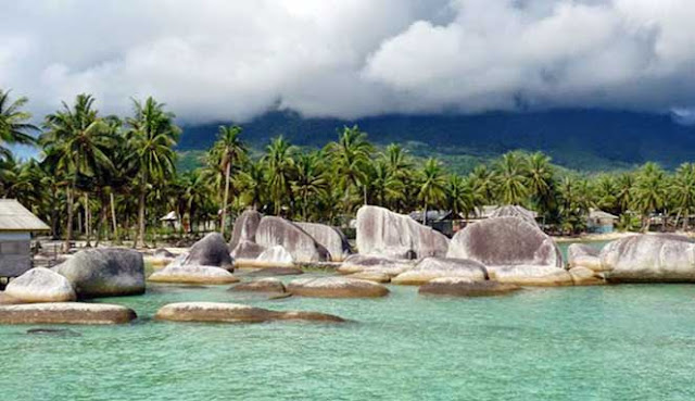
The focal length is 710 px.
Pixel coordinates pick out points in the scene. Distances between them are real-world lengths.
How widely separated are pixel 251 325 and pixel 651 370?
10.1 m

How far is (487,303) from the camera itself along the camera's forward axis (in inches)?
936

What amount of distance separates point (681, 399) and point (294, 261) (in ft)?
96.3

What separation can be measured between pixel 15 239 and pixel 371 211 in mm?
19362

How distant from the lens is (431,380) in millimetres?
13703

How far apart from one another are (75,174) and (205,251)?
20.3 meters

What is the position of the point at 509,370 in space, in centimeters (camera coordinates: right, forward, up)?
(330, 1452, -344)

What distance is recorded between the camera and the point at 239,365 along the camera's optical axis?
15.0 meters

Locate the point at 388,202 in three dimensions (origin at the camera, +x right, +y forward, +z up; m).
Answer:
(4.47, 78.44, -0.24)

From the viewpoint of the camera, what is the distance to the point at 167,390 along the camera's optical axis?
1313 centimetres

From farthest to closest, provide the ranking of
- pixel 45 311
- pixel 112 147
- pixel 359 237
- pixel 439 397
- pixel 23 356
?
pixel 112 147 > pixel 359 237 > pixel 45 311 > pixel 23 356 > pixel 439 397

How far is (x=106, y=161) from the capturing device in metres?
51.4

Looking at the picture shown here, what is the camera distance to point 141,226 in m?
57.7

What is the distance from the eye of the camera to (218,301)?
81.1 feet

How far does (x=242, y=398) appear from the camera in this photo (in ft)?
41.5

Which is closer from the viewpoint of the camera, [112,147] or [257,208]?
[112,147]

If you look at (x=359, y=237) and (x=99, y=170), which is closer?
(x=359, y=237)

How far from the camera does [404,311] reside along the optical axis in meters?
22.3

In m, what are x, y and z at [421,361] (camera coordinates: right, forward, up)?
(1.60, 15.35, -3.45)

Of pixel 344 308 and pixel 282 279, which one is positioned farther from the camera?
pixel 282 279

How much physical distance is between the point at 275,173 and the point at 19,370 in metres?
49.3

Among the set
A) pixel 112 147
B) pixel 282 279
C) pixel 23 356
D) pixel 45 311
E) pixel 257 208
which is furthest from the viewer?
pixel 257 208

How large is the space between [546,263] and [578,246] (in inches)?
311
